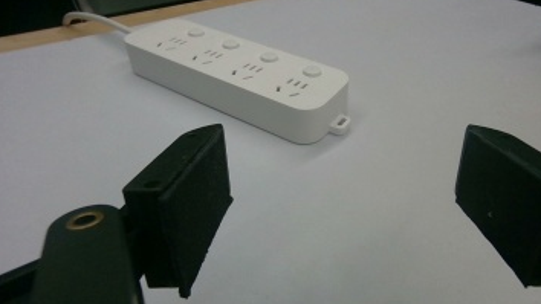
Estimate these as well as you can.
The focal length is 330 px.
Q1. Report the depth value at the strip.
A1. 25.8 cm, roughly.

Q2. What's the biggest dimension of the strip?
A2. I'd guess 20.0 cm.

